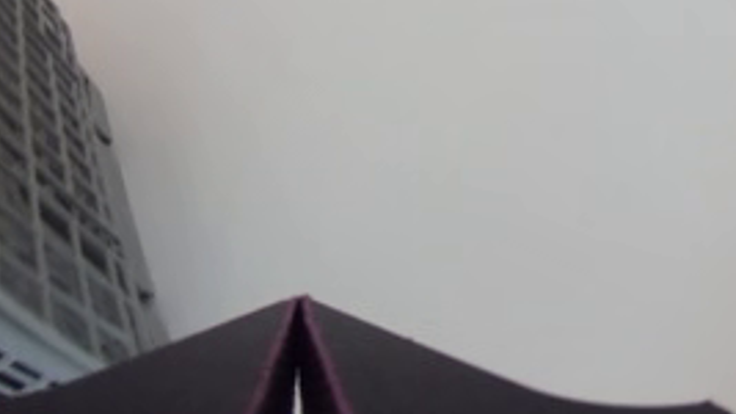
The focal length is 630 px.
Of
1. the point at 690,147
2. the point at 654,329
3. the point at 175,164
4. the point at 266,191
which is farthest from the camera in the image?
the point at 175,164

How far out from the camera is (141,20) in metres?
0.35

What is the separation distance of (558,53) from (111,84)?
0.24 meters

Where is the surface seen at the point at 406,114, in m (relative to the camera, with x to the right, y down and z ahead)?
(0.017, -0.039, 0.265)

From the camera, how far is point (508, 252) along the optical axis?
220 millimetres

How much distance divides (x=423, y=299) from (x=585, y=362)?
0.06 metres

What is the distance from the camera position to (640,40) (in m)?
0.26

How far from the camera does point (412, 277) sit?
0.737ft

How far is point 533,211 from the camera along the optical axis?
0.745 ft

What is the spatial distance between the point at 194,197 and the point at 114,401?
223 millimetres

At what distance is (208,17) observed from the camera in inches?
13.29

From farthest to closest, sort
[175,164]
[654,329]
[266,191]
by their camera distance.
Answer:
[175,164], [266,191], [654,329]

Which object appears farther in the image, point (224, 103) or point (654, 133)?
point (224, 103)

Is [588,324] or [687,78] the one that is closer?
[588,324]

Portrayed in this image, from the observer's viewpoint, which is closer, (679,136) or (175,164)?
(679,136)

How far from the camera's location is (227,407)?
0.183ft

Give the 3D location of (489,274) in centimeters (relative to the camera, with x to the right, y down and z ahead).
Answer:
(4.3, 2.4, 21.8)

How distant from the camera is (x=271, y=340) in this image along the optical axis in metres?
0.08

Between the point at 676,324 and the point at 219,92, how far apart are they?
230 millimetres

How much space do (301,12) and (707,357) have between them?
25.3 centimetres

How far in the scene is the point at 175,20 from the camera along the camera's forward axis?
0.34 m

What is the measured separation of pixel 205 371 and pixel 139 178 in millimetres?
238

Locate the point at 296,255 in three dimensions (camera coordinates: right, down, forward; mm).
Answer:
(-27, 19, 240)
